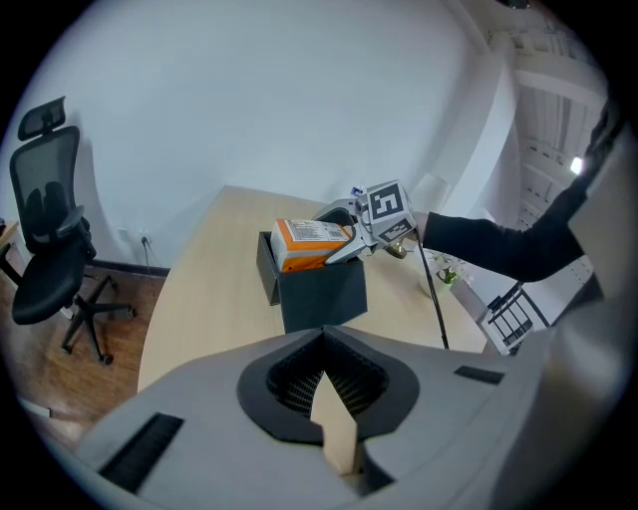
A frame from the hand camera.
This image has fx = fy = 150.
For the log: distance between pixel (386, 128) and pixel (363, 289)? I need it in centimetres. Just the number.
90.1
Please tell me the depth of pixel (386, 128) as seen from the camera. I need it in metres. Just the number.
0.666
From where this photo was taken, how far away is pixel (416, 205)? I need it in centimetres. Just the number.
52.6
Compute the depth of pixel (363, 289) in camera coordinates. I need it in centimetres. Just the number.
32.4
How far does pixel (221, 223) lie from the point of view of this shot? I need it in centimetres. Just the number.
41.1
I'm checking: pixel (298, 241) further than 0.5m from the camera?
nope
